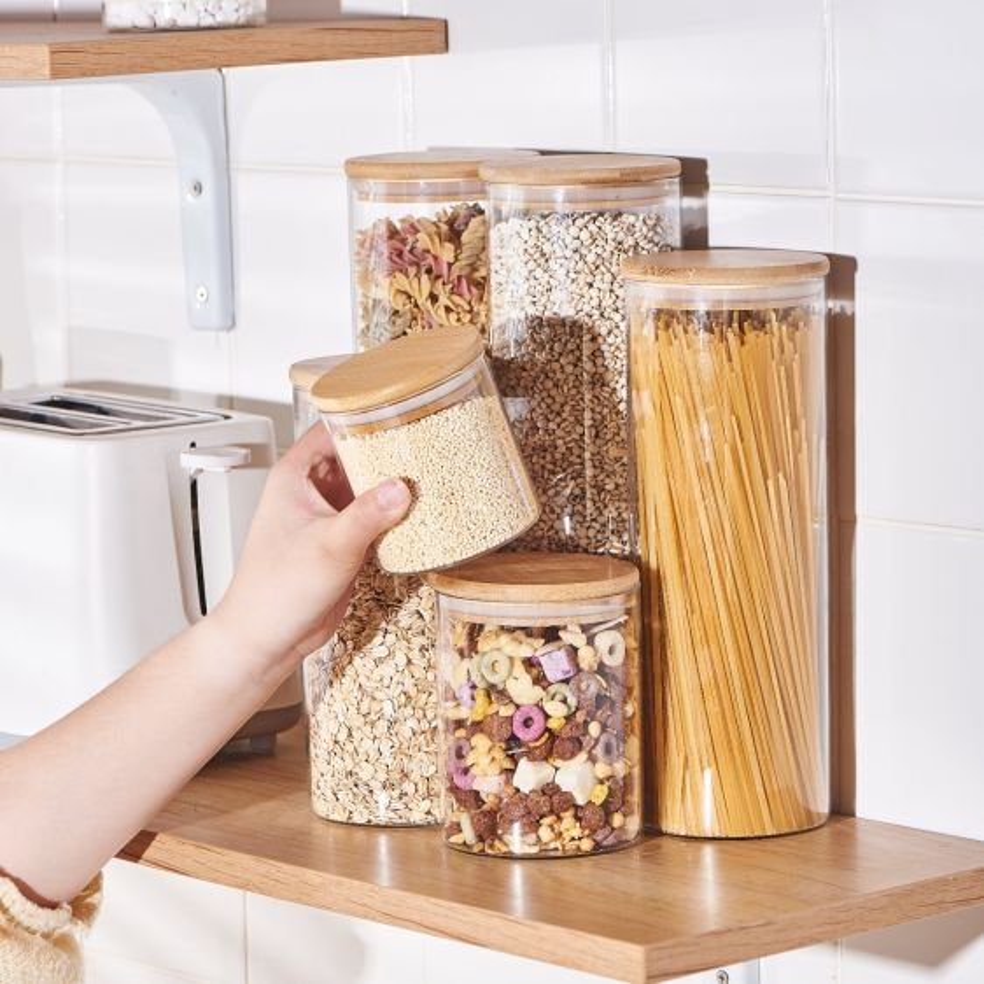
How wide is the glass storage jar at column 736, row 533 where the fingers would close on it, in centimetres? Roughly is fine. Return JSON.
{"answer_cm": 9}

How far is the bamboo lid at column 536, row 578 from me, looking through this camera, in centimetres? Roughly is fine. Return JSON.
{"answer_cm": 148}

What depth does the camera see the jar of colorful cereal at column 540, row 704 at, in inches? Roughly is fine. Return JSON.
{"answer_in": 57}

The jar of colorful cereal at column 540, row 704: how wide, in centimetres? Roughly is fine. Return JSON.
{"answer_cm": 9}

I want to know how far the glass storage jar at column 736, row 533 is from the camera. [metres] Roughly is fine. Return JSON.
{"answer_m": 1.47}

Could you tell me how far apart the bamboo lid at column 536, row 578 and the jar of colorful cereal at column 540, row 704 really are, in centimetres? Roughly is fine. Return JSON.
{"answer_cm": 6}

